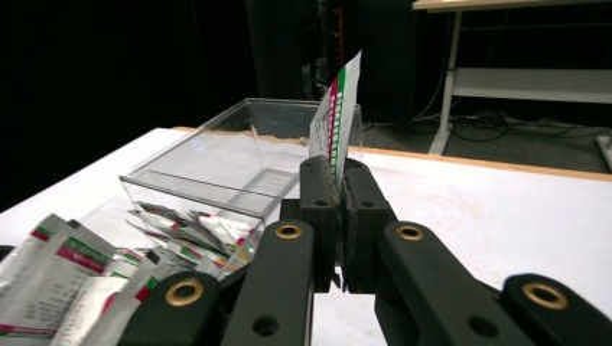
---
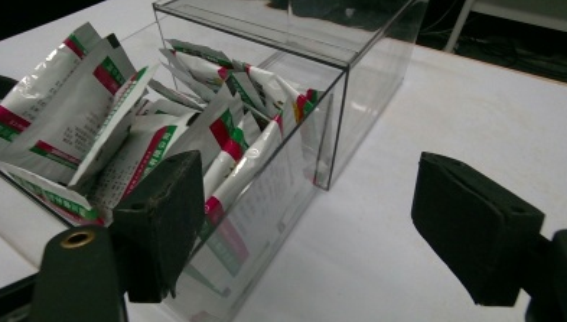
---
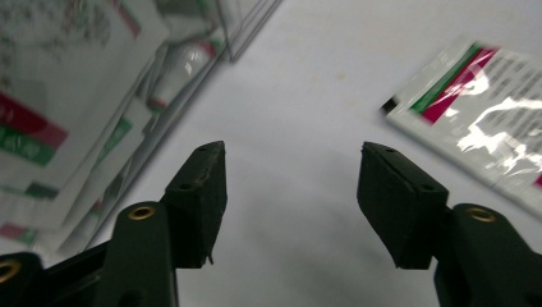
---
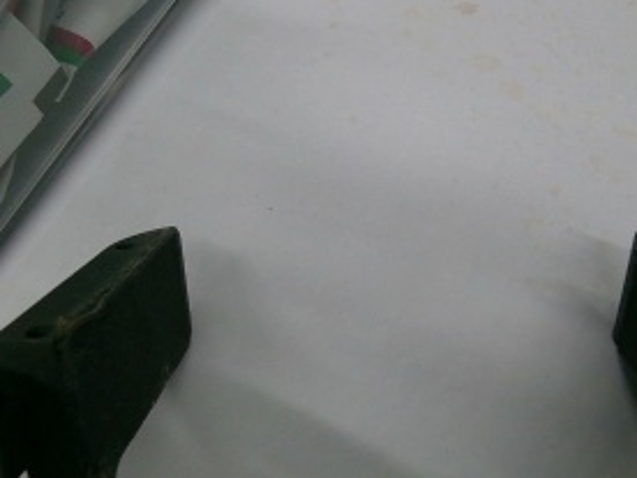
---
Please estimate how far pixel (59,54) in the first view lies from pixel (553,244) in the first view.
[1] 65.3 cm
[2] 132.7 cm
2

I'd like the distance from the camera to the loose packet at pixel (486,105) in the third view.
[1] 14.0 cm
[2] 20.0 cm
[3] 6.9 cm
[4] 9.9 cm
1

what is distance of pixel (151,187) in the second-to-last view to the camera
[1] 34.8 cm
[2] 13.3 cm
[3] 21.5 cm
2

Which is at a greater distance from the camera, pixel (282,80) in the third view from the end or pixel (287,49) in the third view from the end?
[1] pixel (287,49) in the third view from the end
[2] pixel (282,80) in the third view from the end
2

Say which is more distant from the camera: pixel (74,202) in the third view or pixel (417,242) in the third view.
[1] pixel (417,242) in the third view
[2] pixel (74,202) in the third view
2

